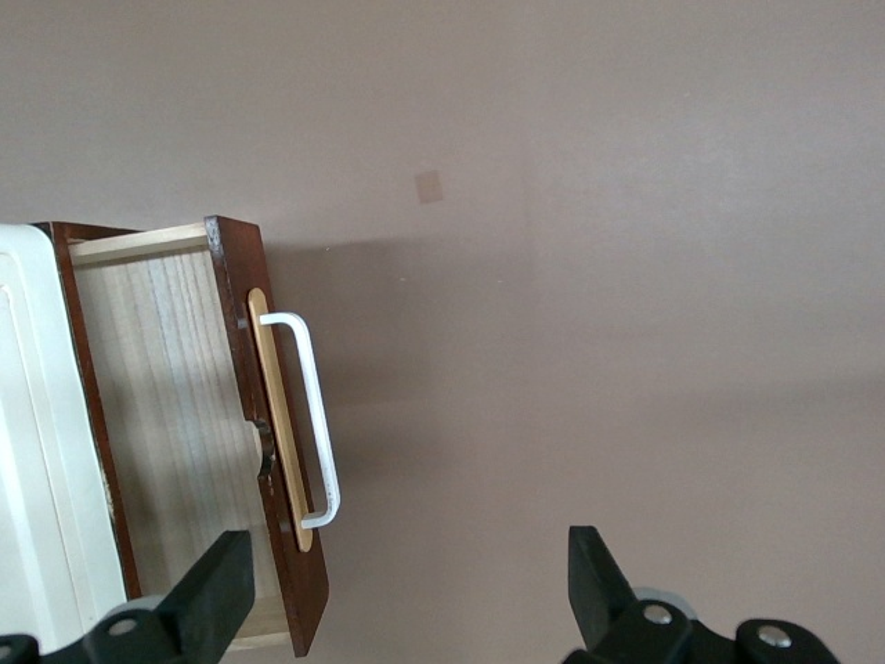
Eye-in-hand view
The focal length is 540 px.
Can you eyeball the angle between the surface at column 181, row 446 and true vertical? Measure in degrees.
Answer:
71
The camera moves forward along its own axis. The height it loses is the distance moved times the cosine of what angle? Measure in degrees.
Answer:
9
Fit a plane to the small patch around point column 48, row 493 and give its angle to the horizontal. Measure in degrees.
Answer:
89
